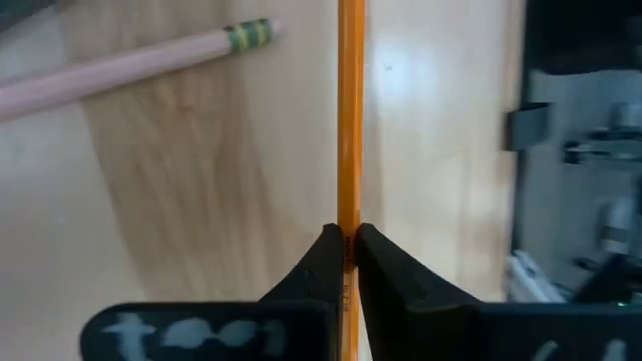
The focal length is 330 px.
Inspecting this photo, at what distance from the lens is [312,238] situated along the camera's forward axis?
5.34 inches

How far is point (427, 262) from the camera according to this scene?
0.611 feet

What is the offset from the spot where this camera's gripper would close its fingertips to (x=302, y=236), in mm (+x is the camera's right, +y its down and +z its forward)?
(-19, 2, 23)

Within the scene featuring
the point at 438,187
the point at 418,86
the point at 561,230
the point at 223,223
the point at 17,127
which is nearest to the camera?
the point at 17,127

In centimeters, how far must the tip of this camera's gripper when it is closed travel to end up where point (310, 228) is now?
2.9

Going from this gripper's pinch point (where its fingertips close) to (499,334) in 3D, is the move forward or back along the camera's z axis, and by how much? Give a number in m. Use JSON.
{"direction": "back", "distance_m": 0.073}

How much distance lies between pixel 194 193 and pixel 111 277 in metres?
0.034

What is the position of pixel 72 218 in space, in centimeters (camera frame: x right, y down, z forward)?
(-6.8, 0.9, 8.8)

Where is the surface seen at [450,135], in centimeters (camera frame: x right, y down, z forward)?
(7.0, -2.6, 17.8)

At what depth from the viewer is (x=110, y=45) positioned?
8.6 centimetres

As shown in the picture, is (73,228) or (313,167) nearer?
(73,228)

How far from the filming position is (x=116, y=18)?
8.6 centimetres

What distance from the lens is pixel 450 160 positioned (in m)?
0.182

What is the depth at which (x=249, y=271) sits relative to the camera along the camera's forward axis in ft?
0.399

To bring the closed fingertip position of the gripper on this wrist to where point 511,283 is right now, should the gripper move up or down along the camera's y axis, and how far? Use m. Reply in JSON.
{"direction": "down", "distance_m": 0.059}

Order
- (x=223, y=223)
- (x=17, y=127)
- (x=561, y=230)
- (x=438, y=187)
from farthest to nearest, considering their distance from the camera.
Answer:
(x=561, y=230) → (x=438, y=187) → (x=223, y=223) → (x=17, y=127)

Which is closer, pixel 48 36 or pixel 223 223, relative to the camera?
pixel 48 36

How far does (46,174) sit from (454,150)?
0.178 metres

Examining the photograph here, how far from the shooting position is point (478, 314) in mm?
37

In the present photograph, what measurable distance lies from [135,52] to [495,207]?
0.221 m

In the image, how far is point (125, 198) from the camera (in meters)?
0.094

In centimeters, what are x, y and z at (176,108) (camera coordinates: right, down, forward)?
(-4.5, -2.3, 9.8)

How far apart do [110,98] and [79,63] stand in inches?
0.41

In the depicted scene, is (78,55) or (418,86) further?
(418,86)

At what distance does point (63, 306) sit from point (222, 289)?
4.5cm

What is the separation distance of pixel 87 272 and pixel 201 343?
0.078 meters

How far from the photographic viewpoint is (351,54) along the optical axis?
0.293 feet
